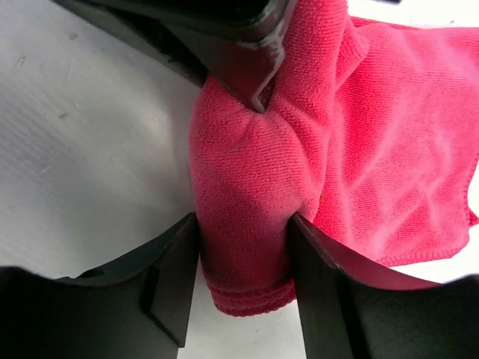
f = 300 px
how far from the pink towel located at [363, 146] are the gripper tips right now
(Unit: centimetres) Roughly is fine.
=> 8 centimetres
